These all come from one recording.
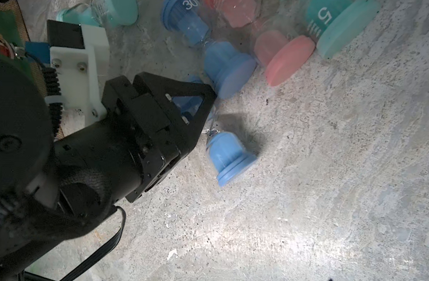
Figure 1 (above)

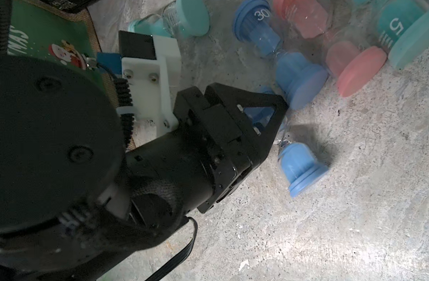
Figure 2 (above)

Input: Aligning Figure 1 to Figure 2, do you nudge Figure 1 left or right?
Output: Right.
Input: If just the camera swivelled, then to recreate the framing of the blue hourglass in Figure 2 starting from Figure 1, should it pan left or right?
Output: Left.
